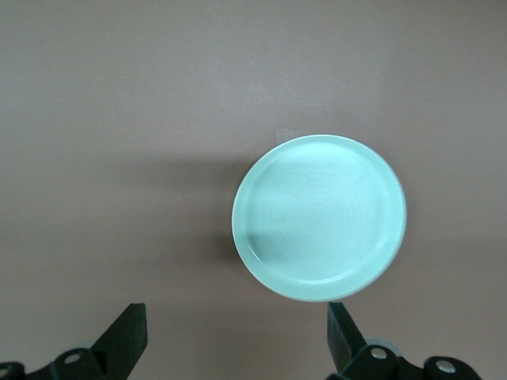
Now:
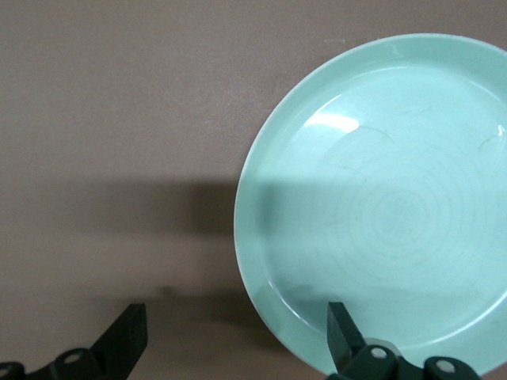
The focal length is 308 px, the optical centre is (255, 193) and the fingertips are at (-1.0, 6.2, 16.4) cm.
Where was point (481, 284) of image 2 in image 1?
[358, 250]
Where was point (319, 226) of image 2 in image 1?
[275, 221]
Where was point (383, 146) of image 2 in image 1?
[306, 182]
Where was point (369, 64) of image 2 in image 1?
[299, 144]
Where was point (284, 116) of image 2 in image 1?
[257, 169]
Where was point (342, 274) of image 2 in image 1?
[285, 243]
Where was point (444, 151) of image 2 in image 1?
[338, 185]
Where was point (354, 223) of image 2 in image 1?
[292, 220]
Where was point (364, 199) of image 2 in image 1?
[297, 208]
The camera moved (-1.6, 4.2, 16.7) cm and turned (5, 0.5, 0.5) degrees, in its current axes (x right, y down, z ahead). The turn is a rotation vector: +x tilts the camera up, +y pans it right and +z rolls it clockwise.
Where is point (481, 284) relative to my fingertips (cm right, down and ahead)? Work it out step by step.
In image 1: (358, 250)
Lens distortion: small
With the camera's turn undone = (358, 250) rotated by (-5, -0.5, -0.5) degrees = (358, 277)
Shift in x = 358 - 481 = -123 px
Pixels from centre = 358 - 255 = 103 px
Depth = (focal length × move right - pixels from centre × move ahead) / shift = (308 × (-1.6) - 103 × 16.7) / (-123) = (-492.8 - 1720.1) / (-123) = -2212.9 / (-123) = 18.0 cm
Right of the camera = (x - centre x) × depth / focal length = (481 - 255) × 18.0 / 308 = 13.2 cm
Down from the camera = (y - centre y) × depth / focal length = (284 - 193) × 18.0 / 308 = 5.3 cm
Offset = (right, down, depth) - fingertips = (13.2, 5.3, 18.0) - (-1.0, 6.2, 16.4) = (14.2, -0.9, 1.6) cm
Between the fingers? no
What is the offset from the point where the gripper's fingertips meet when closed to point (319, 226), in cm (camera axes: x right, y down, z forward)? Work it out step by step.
In image 1: (275, 221)
Lens distortion: small
With the camera's turn undone = (275, 221) rotated by (-5, -0.5, -0.5) degrees = (273, 248)
Shift in x = 273 - 319 = -46 px
Pixels from centre = 273 - 255 = 18 px
Depth = (focal length × move right - pixels from centre × move ahead) / shift = (308 × (-1.6) - 18 × 16.7) / (-46) = (-492.8 - 300.6) / (-46) = -793.4 / (-46) = 17.2 cm
Right of the camera = (x - centre x) × depth / focal length = (319 - 255) × 17.2 / 308 = 3.6 cm
Down from the camera = (y - centre y) × depth / focal length = (226 - 193) × 17.2 / 308 = 1.8 cm
Offset = (right, down, depth) - fingertips = (3.6, 1.8, 17.2) - (-1.0, 6.2, 16.4) = (4.6, -4.4, 0.8) cm
Between the fingers? no
